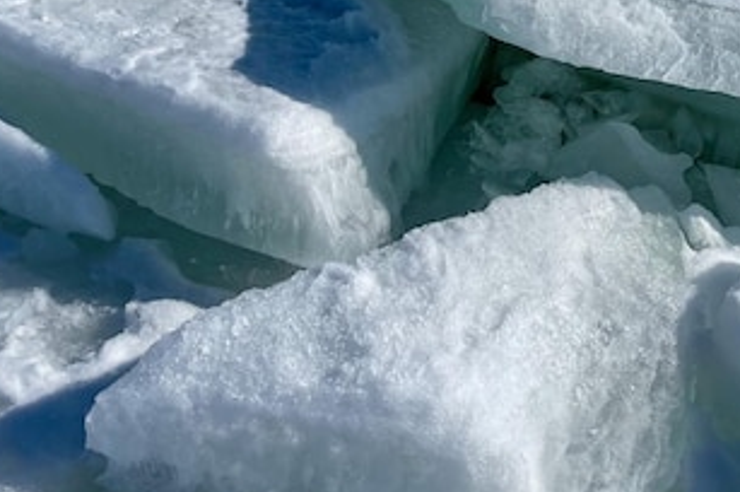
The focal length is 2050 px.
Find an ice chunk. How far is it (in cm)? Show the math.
Position in the image: (435, 387)
Edge pixels: (92, 444), (671, 348)
Span in pixels = √((671 − 92)² + (444 − 348)²) = 587 px
True span ≈ 80.0 cm
Depth = focal length × true span ÷ span in pixels = 2050 × 80.0 ÷ 587 = 279.4 cm
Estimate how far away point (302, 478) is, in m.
2.747
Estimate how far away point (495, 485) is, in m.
2.677
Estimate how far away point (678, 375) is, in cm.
294.1
